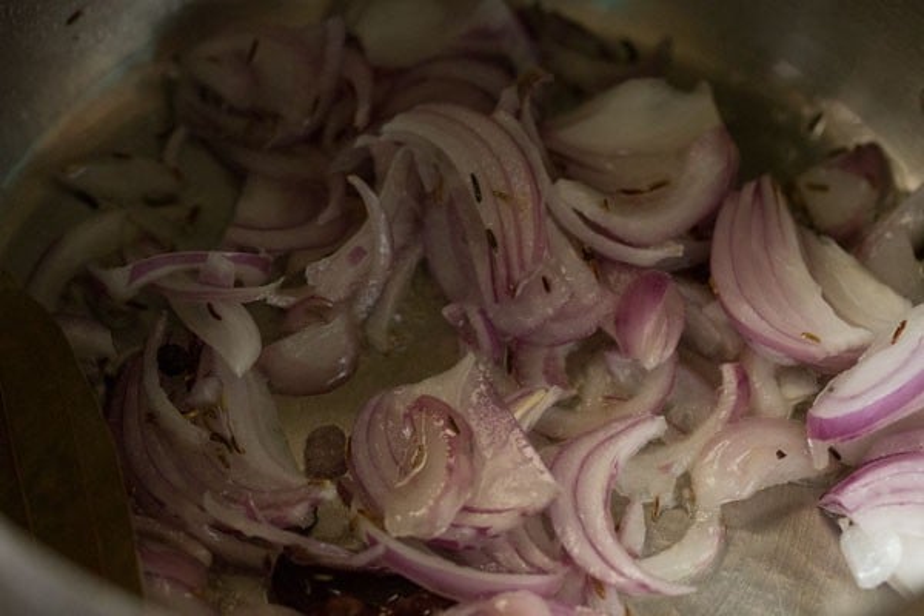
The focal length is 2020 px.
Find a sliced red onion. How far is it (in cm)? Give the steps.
Pixel: (450, 570)
Endpoints: (359, 533), (553, 593)
Size in pixels = √((553 - 359)² + (593 - 533)²) = 203 px
Real size ≈ 4.0 cm
Distance from the camera = focal length × real size / size in pixels = 2020 × 4.0 / 203 = 39.8 cm
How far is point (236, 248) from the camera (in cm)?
44.7
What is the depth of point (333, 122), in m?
0.468
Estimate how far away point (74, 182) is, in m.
0.461
